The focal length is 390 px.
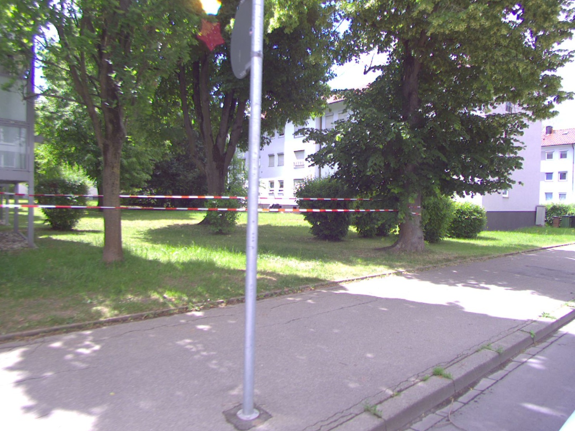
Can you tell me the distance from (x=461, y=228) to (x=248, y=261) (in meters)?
12.9

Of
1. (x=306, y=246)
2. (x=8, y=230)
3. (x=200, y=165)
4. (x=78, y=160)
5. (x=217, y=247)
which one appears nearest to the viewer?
(x=217, y=247)

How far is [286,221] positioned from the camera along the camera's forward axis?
2108cm

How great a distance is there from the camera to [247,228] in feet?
54.0

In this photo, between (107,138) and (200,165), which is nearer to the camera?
(107,138)

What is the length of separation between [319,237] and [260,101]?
39.8 ft

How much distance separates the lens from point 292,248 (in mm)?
10424

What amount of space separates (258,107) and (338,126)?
874 cm

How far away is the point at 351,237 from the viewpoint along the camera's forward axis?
15642 millimetres

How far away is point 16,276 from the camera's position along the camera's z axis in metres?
5.25

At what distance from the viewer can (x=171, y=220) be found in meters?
18.8

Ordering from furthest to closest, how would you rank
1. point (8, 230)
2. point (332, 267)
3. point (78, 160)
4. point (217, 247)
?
point (78, 160), point (8, 230), point (217, 247), point (332, 267)

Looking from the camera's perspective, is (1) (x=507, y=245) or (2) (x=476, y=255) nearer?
(2) (x=476, y=255)

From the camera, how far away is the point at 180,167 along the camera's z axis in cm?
3170

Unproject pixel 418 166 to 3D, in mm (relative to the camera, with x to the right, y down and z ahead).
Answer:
(3542, -1259, 10433)

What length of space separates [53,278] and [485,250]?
36.7ft

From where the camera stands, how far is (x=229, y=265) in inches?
279

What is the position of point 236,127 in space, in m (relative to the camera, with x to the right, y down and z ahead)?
(-2.16, -3.62, 16.47)

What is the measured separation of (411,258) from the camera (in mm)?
9348

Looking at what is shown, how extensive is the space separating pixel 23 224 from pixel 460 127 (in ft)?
48.3

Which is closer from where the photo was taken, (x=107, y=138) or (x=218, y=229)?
(x=107, y=138)

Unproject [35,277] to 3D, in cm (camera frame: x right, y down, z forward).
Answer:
(-344, 81, 530)

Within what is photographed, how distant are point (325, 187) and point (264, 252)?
5356 millimetres
